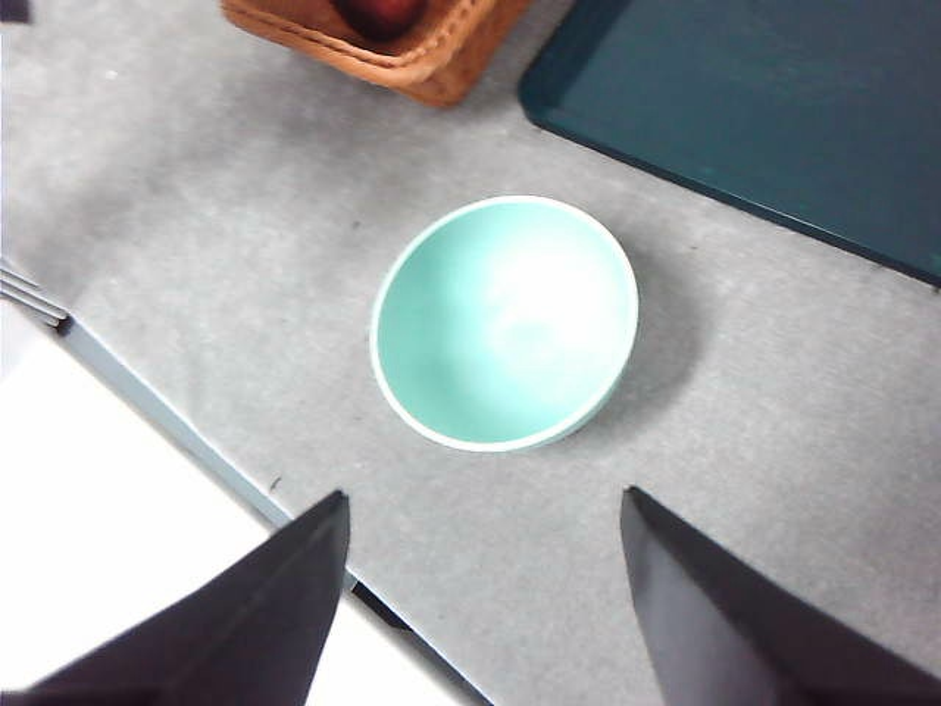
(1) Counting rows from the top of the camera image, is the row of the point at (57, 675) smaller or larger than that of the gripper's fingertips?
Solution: Larger
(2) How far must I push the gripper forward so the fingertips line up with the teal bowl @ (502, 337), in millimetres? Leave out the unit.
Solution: 221
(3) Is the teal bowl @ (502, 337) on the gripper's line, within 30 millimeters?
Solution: No
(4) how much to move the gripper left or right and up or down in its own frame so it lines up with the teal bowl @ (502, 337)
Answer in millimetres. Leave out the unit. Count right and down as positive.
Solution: 10, 46
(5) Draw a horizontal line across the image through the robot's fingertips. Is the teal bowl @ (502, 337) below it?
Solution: No
